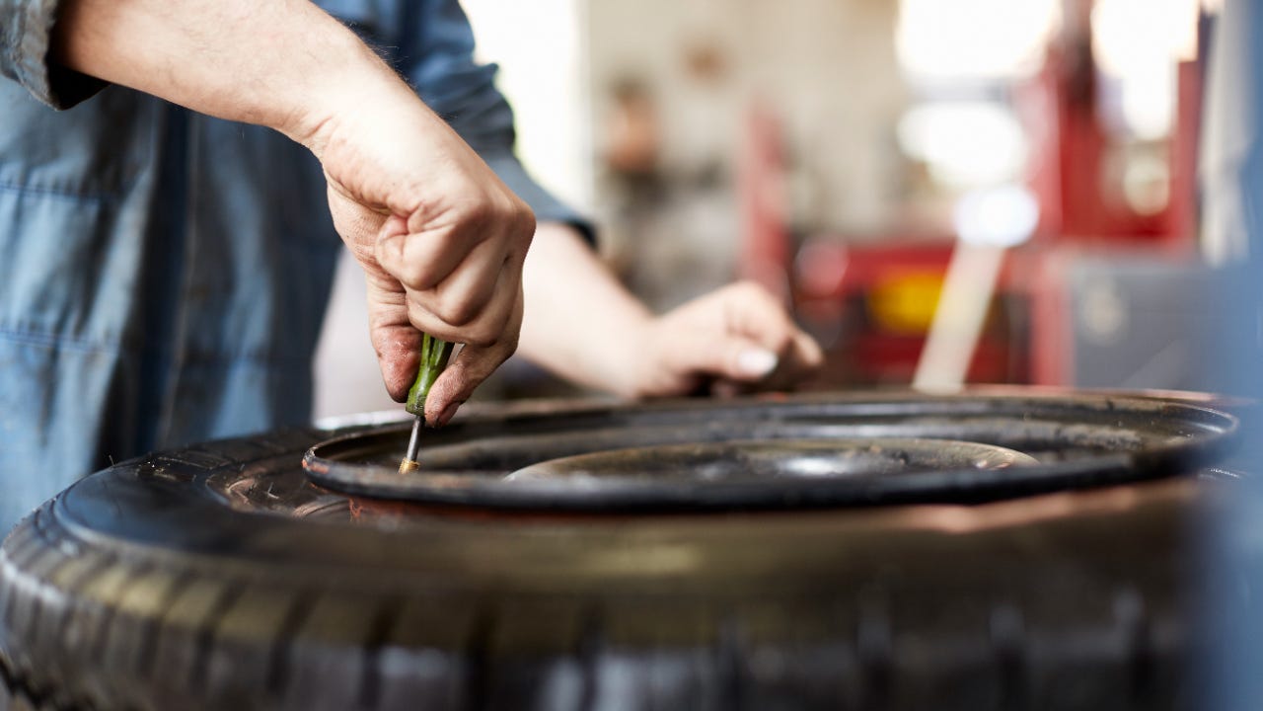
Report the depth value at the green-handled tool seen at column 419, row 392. Depth: 58.1 cm.
